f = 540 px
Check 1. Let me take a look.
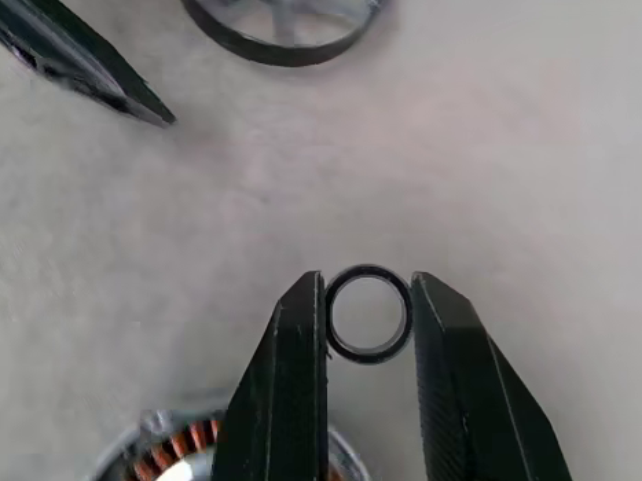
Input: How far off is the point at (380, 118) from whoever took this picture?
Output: approx. 0.210 meters
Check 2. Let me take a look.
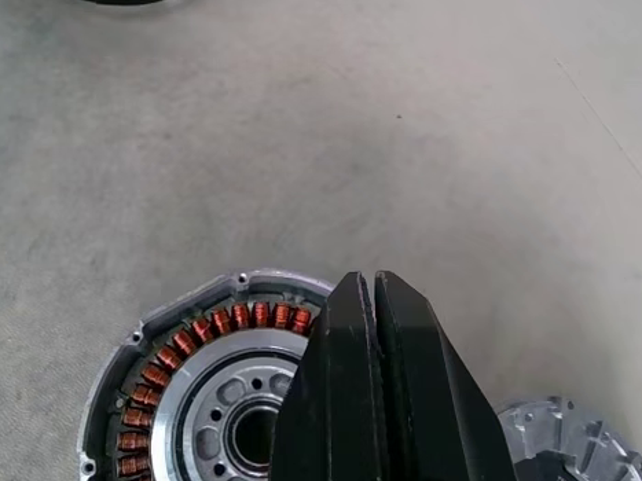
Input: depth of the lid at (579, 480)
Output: approx. 0.179 meters
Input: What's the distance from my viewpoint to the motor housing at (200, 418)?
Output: approx. 0.150 meters
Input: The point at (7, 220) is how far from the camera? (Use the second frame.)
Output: approx. 0.186 meters
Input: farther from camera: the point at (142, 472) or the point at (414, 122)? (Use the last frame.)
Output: the point at (414, 122)
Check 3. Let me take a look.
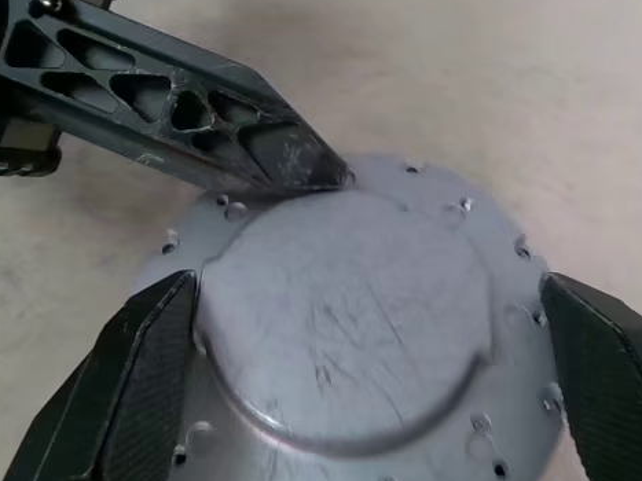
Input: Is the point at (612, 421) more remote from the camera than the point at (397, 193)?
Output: no
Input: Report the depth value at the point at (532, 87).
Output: approx. 0.192 meters
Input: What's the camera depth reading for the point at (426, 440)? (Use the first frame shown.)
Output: approx. 0.085 meters
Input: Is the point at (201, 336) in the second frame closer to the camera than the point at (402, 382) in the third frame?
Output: no
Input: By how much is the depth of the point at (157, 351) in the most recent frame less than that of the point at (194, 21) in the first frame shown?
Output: 0.122 meters
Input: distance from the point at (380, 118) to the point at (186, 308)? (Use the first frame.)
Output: approx. 0.101 meters
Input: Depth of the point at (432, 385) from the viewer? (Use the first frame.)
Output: approx. 0.084 meters
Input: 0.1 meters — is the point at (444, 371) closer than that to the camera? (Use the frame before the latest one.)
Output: yes
